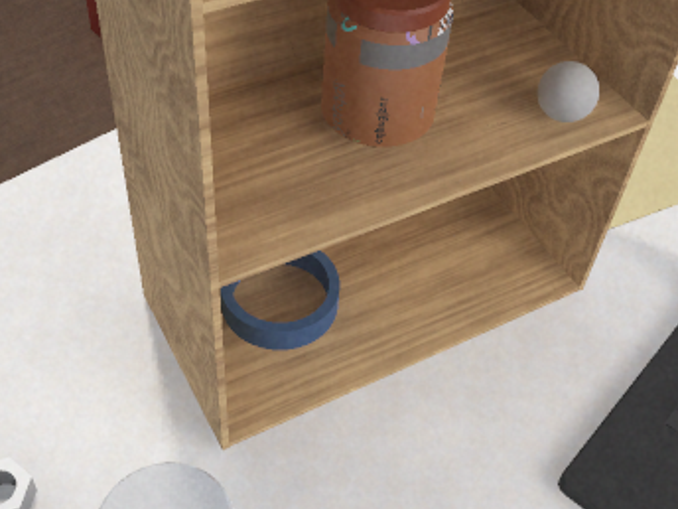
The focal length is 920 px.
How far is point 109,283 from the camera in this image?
741 mm

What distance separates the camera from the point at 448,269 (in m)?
0.764

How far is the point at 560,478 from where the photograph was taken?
0.644 metres

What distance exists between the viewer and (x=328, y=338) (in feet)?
2.335

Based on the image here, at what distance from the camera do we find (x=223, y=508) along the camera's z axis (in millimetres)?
479

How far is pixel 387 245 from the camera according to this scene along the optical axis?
30.56 inches

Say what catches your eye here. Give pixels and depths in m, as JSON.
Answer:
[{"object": "ball", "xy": [568, 91], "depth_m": 0.585}]

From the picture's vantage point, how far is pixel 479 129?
1.985 feet
